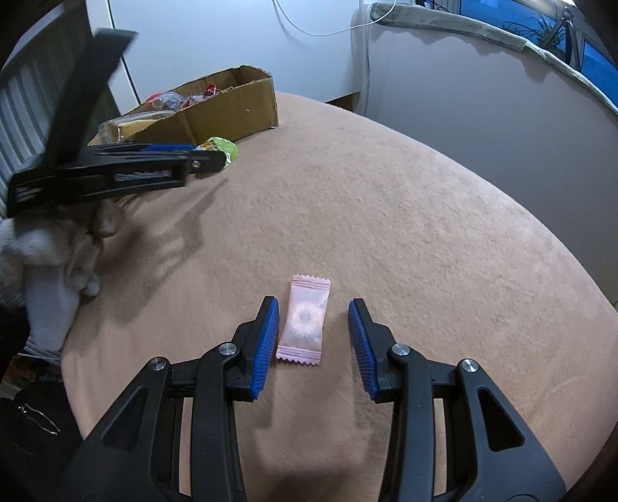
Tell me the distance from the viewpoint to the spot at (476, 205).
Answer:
About 162 millimeters.
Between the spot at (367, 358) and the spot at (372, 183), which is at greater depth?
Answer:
The spot at (372, 183).
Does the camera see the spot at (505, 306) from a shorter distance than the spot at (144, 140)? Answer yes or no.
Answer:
Yes.
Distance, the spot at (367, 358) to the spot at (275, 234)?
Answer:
About 106 millimeters.
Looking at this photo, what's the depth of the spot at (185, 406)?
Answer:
About 96 millimeters.
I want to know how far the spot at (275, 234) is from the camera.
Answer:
About 161 millimeters.
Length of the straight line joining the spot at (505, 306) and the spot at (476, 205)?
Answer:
About 88 millimeters.
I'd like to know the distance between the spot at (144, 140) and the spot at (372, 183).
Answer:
About 223 millimeters.
